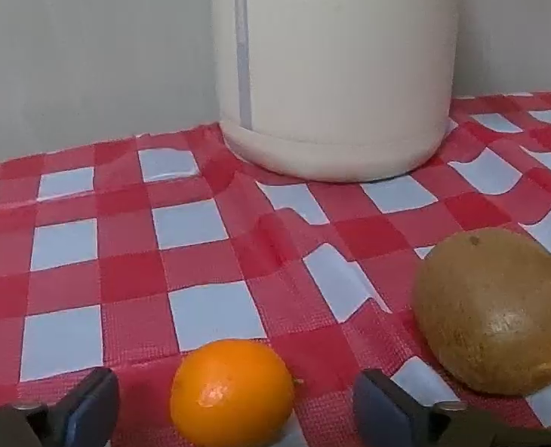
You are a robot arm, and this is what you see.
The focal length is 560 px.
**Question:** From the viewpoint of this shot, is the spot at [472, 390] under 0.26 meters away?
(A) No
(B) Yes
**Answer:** B

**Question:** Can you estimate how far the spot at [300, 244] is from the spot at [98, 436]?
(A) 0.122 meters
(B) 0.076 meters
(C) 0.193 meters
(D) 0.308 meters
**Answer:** A

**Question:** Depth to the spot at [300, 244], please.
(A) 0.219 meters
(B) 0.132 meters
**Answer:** A

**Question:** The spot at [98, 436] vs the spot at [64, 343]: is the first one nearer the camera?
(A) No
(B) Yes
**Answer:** B

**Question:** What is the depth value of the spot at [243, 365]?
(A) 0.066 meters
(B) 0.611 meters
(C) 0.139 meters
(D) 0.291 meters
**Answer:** C

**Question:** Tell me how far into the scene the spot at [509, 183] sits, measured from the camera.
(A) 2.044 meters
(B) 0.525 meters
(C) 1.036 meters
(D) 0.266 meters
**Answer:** D

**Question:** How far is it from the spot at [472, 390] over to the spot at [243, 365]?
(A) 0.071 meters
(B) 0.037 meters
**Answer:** A

